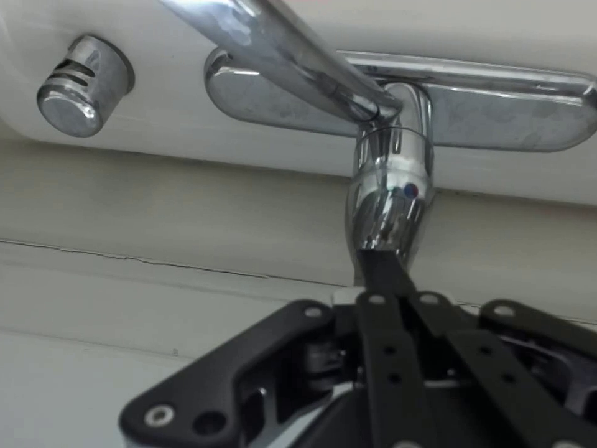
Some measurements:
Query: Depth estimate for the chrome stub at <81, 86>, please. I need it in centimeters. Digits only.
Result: 28.5
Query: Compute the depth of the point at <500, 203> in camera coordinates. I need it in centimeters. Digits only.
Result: 37.0
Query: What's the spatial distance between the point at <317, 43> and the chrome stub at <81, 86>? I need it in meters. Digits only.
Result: 0.177
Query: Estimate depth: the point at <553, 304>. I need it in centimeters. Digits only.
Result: 34.9
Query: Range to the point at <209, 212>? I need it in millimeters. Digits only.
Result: 373
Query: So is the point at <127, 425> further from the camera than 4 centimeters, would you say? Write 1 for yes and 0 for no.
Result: 1
